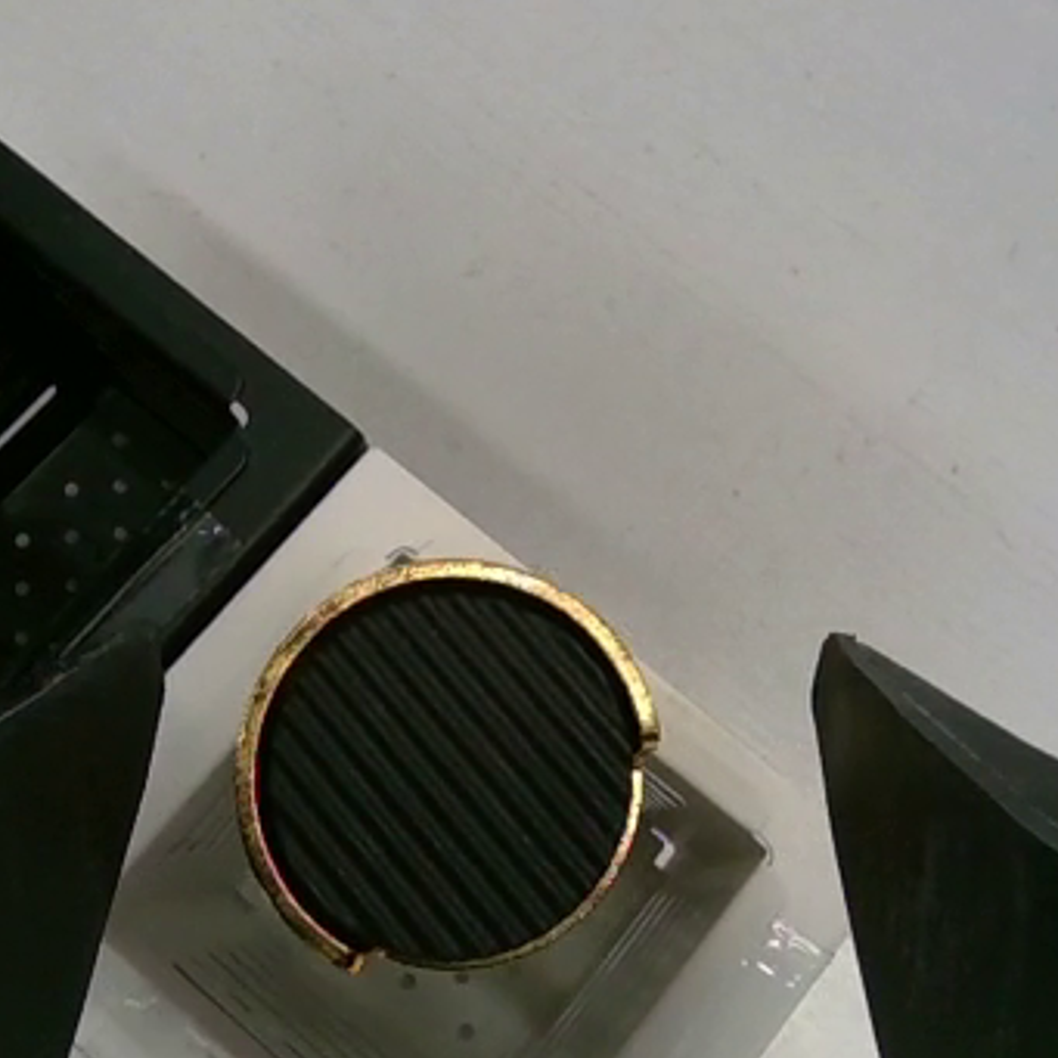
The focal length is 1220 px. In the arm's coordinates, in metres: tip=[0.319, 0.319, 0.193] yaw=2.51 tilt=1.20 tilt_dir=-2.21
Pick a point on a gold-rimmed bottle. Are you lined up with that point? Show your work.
Gold-rimmed bottle: at (445, 767)
Spot straight below the gripper: (483, 671)
Error right in the image ≈ -0.002 m
Error up in the image ≈ -0.014 m
Image right, in the arm's axes = (cos(yaw), sin(yaw)) = (cos(2.51), sin(2.51)) = (-0.807, 0.590)
Image up, in the arm's axes = (-sin(yaw), cos(yaw)) = (-0.590, -0.807)
Move = error right × image right + error up × image up = -0.002 × (-0.807, 0.590) + (-0.014) × (-0.590, -0.807) = (0.010, 0.010) m
Goal = tip + move = (0.319, 0.319) + (0.010, 0.010) = (0.329, 0.329) m
Distance to move = √(0.010² + 0.010²) = 0.014 m
Lined up (within 0.02 m)? 0.014 < 0.02, so yes
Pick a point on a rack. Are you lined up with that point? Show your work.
Rack: at (134, 274)
Spot straight below the gripper: (483, 671)
Error right in the image ≈ -0.062 m
Error up in the image ≈ 0.076 m
Image right, in the arm's axes = (cos(yaw), sin(yaw)) = (cos(2.51), sin(2.51)) = (-0.807, 0.590)
Image up, in the arm's axes = (-sin(yaw), cos(yaw)) = (-0.590, -0.807)
Move = error right × image right + error up × image up = -0.062 × (-0.807, 0.590) + 0.076 × (-0.590, -0.807) = (0.005, -0.098) m
Goal = tip + move = (0.319, 0.319) + (0.005, -0.098) = (0.324, 0.221) m
Distance to move = √(0.005² + (-0.098)²) = 0.098 m
Lined up (within 0.02 m)? 0.098 ≥ 0.02, so no
